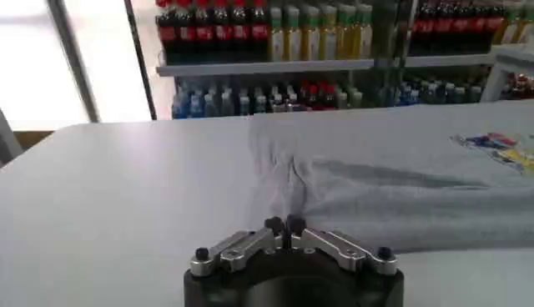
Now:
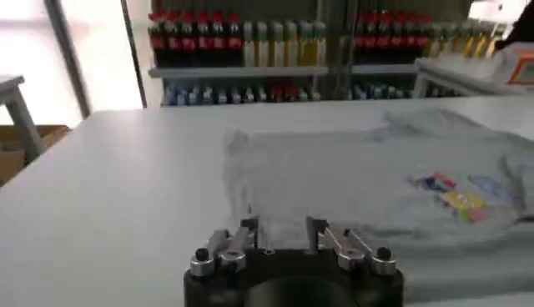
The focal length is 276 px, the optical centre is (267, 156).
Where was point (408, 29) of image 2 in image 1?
[476, 10]
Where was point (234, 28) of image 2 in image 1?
[259, 14]
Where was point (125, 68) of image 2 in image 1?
[133, 67]
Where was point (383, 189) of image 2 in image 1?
out of view
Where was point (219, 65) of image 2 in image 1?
[240, 59]
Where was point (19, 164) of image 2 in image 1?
hidden
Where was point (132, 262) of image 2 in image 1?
out of view
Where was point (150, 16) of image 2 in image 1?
[158, 1]
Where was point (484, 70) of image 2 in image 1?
out of view
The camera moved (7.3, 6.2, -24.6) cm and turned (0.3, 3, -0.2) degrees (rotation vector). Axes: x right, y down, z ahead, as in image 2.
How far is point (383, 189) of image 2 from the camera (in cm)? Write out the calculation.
In image 1: out of view, so can't triangulate
Depth ≈ 38.5 cm
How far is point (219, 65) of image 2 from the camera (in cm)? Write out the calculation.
In image 1: (240, 59)
Lens distortion: small
Without the rotation = (240, 59) rotated by (-0.3, -3, 0.2) degrees = (226, 60)
Parallax in x = 226 - 219 = 7 px, too small to triangulate
Depth ≈ 135.2 cm
